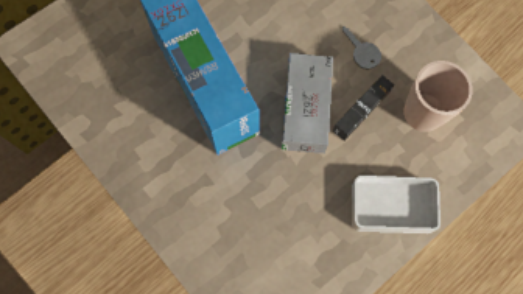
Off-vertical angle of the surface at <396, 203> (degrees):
90
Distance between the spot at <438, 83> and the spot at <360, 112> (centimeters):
8
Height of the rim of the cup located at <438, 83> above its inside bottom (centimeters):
5
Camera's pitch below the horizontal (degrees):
72
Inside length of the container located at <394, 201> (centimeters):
7
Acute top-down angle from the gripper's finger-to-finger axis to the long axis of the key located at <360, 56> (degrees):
44
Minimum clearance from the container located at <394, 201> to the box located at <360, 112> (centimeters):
4
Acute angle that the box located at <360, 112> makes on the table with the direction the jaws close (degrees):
49
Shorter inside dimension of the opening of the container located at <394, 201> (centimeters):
4
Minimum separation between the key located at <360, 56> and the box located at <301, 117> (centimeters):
3
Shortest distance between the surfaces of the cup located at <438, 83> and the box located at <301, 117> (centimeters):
7
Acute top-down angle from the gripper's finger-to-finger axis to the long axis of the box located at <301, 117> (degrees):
87
